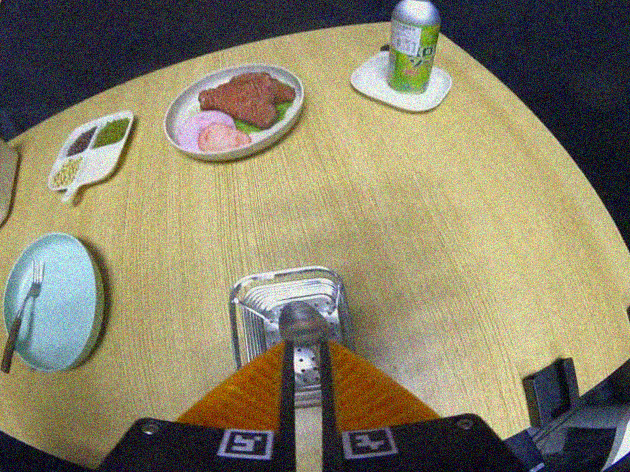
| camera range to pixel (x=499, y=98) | 39.9 cm |
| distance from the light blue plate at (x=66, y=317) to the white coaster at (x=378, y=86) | 55.7 cm |
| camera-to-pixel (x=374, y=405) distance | 9.2 cm |
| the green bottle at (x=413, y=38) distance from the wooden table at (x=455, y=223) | 26.2 cm |
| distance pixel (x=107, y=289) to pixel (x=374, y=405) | 35.1 cm |
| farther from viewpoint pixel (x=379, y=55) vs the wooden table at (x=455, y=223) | pixel (x=379, y=55) |
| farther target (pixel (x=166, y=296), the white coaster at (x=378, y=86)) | the white coaster at (x=378, y=86) |
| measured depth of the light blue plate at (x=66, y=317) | 30.0 cm |
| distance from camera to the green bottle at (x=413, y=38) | 31.1 cm |
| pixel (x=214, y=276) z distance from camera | 31.8 cm |
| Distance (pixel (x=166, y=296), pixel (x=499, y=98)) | 55.3 cm |
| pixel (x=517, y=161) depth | 34.3 cm |
